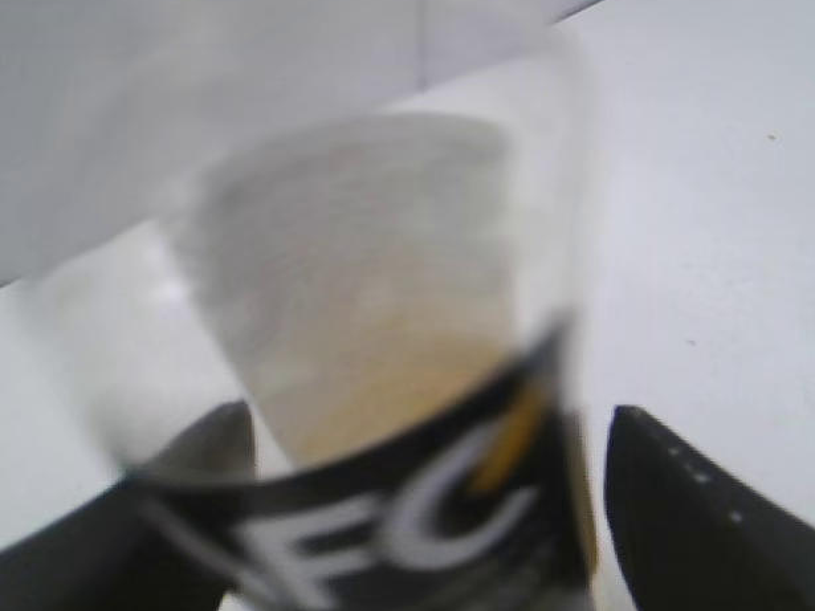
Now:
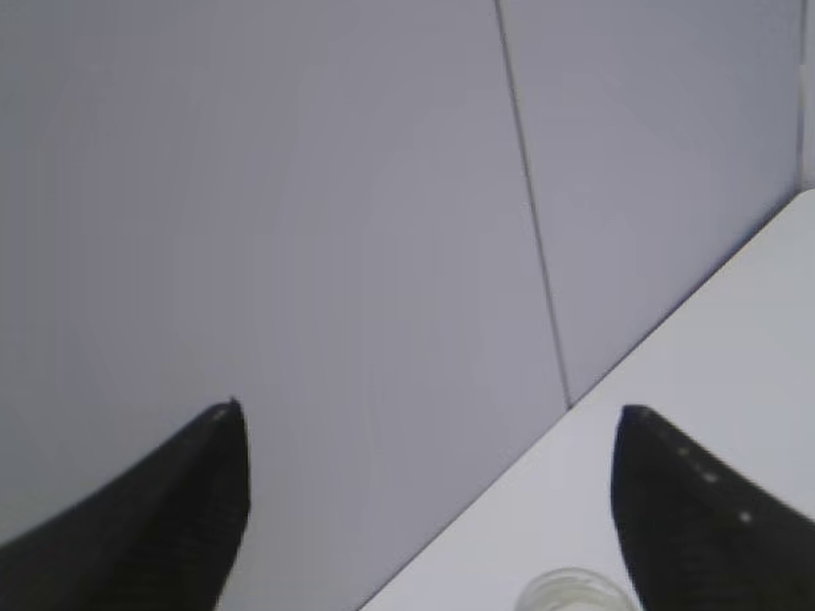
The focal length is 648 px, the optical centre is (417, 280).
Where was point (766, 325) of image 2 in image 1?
[677, 31]
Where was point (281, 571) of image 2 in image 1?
out of view
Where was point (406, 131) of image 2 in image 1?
out of view
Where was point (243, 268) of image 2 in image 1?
out of view
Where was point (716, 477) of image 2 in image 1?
on the gripper
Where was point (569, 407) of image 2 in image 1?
[426, 87]
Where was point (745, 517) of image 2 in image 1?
on the gripper
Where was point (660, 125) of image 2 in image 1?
out of view
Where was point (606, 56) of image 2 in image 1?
out of view
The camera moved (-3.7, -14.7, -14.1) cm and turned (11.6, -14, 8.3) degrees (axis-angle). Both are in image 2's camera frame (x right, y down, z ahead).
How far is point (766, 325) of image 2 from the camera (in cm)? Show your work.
In image 1: (677, 31)
Lens distortion: small
With the camera's turn undone = (677, 31) rotated by (-11.6, 14, -8.3) degrees = (825, 102)
Shift in y = 102 - 325 = -223 px
Pixels from centre = 102 - 280 = -178 px
Depth = (focal length * move down - pixels from centre * move ahead) / shift = (648 * (-14.7) - (-178) * (-14.1)) / (-223) = (-9525.6 - 2509.8) / (-223) = -12035.4 / (-223) = 54.0 cm
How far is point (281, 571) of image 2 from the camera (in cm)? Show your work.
In image 1: out of view, so can't triangulate
Estimated depth ~ 39.8 cm
